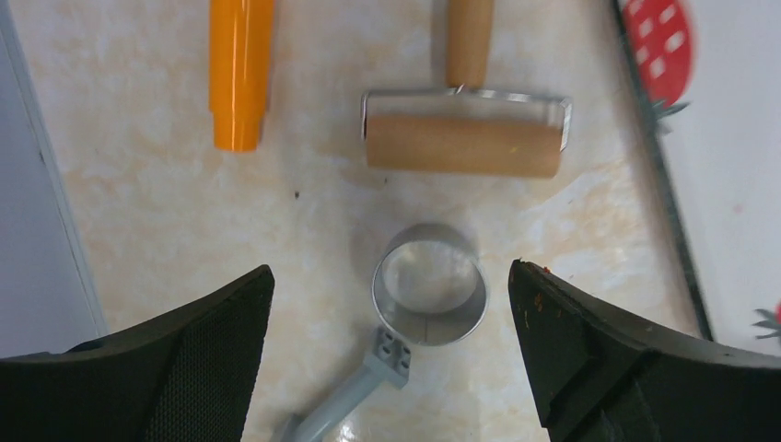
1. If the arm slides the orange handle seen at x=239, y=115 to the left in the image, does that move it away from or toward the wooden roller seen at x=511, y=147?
away from
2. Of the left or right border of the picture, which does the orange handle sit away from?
right
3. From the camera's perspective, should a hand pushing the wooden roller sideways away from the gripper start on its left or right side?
left
